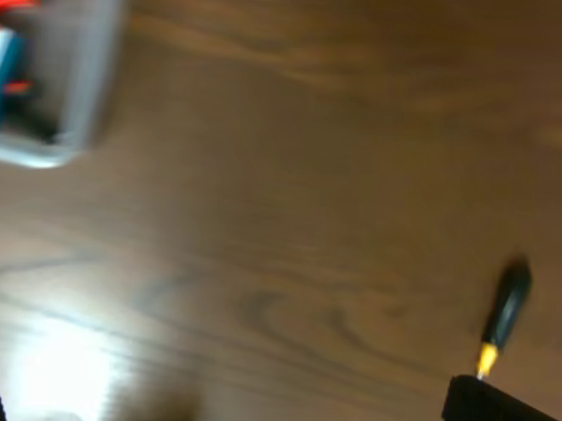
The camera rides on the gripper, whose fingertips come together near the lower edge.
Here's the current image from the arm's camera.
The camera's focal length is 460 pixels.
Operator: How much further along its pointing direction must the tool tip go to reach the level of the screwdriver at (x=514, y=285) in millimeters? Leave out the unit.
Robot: 275
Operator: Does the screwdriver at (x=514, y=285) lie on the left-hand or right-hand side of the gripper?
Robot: right
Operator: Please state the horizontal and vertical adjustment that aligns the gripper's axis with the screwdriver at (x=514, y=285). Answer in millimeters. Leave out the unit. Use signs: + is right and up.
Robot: 253, -124
